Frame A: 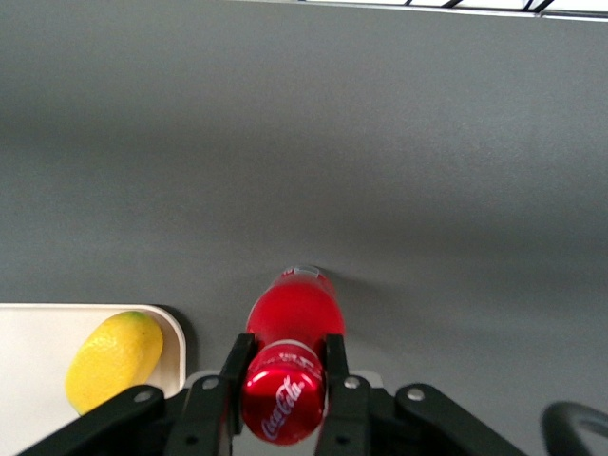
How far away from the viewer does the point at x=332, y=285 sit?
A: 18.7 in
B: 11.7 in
B
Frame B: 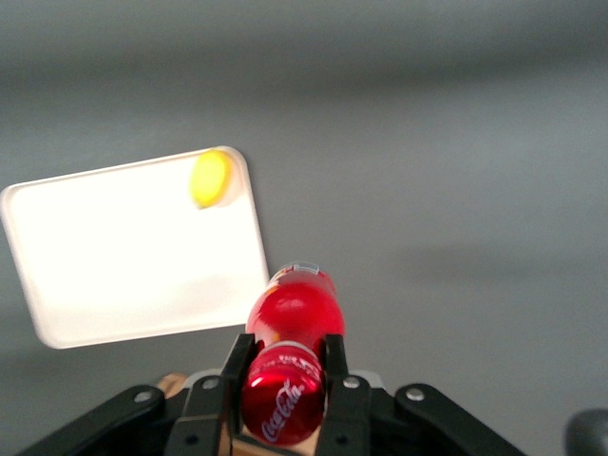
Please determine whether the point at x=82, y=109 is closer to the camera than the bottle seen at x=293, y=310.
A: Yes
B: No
B
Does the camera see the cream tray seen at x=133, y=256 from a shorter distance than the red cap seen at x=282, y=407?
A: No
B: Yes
A
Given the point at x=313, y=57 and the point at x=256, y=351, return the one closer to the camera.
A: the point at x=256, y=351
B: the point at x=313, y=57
A
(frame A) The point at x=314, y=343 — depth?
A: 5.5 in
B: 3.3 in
A
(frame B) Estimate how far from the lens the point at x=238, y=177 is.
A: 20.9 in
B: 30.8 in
A
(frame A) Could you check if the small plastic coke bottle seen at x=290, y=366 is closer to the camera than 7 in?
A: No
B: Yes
B
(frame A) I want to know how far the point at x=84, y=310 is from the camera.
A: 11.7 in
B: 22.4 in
A
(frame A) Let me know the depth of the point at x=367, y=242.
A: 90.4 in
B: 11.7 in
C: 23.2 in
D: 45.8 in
B
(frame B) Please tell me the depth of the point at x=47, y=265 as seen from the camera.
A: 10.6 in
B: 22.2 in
B
